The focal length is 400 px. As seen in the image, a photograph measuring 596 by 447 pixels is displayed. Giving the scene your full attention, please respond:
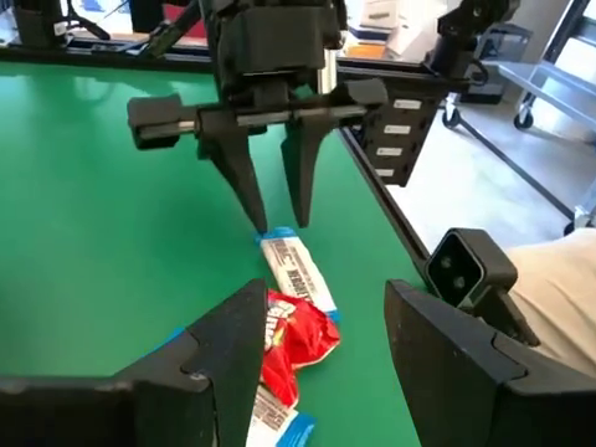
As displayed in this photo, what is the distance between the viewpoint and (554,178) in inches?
90.45

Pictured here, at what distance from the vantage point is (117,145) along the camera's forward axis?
38.4 cm

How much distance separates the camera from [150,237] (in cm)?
29.5

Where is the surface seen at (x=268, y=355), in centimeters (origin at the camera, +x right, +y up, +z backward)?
(-1.5, -6.8, -20.6)

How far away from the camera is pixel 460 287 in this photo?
0.873ft

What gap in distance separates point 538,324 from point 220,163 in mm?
372

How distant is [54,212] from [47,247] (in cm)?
3.9

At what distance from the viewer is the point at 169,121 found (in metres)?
0.243

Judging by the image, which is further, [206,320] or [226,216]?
[226,216]

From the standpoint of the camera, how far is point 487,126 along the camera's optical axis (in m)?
2.760

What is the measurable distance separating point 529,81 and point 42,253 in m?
2.798

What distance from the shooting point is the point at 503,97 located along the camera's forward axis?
123.45 inches

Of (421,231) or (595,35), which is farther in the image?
(595,35)

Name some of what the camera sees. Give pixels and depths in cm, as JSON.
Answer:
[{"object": "green table", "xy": [62, 162], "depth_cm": 34.8}, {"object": "red candy packet", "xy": [296, 338], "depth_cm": 22.5}]

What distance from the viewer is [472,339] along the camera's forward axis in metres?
0.071

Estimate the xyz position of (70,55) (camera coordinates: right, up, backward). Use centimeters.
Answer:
(-29.8, 22.0, -50.8)

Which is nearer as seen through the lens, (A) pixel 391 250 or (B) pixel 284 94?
(B) pixel 284 94

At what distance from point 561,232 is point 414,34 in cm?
184.3
